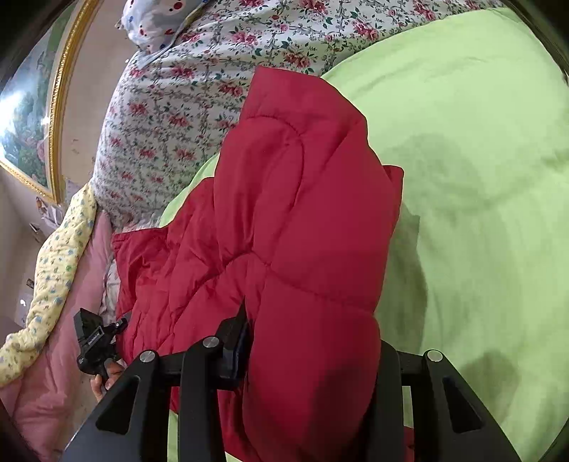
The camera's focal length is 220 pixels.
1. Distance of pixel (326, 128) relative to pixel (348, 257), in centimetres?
Roughly 6.7 cm.
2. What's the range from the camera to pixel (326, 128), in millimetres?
Roughly 99 mm.
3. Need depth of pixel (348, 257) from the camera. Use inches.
Roughly 3.1 in.
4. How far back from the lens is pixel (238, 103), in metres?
Roughly 0.389 m.
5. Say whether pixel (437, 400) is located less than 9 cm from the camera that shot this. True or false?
True.
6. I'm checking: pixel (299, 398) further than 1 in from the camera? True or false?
True.
